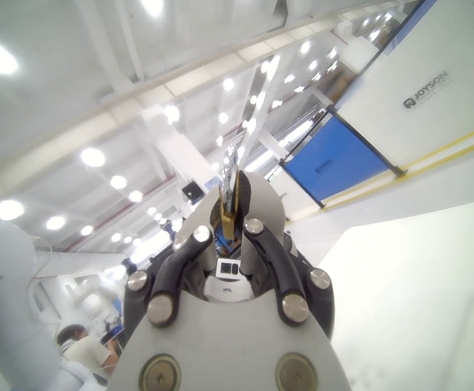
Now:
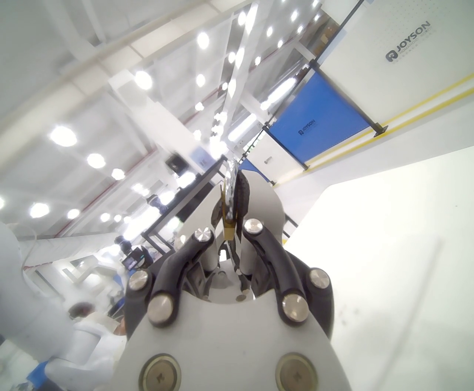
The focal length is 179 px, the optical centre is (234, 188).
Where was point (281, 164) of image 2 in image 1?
[296, 201]
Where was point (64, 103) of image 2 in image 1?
[99, 128]
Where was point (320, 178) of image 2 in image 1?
[337, 218]
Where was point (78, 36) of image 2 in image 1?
[121, 72]
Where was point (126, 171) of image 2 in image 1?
[144, 194]
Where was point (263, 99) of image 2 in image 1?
[281, 137]
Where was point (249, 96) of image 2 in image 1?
[267, 134]
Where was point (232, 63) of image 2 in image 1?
[253, 105]
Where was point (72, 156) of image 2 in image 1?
[97, 176]
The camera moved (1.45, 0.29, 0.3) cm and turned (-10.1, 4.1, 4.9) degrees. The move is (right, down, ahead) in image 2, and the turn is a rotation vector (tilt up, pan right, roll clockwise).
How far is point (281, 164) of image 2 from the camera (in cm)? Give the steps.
Same point in image 1: (296, 201)
Lens distortion: small
Corrected for the turn = (296, 201) rotated by (10.1, -4.1, -4.9) degrees = (282, 165)
Shift in x = 282 - 281 = 1 px, too small to triangulate
Depth ≈ 356.8 cm
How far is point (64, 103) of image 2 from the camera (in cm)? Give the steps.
Same point in image 1: (99, 128)
Lens distortion: too large to triangulate
Depth ≈ 281.1 cm
